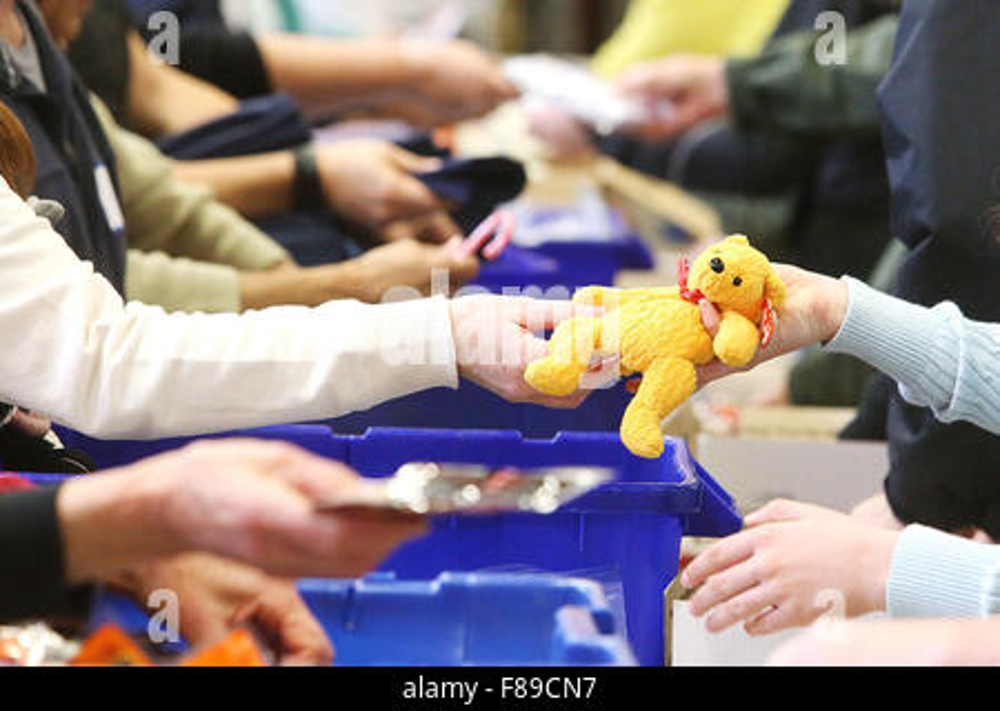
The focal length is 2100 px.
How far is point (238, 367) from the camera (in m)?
1.517
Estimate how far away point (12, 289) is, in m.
1.462
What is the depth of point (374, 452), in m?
1.668
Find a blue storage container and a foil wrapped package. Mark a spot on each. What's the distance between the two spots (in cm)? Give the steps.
Blue storage container: pixel (532, 541), depth ≈ 151.5 cm
Foil wrapped package: pixel (472, 489), depth ≈ 128.5 cm
Difference in the image plane ≈ 6.5 cm
Depth difference = 151.5 - 128.5 = 23.0 cm
Straight-line distance = sqrt(difference in the image plane^2 + depth difference^2) = sqrt(6.5^2 + 23.0^2) = 23.9 cm
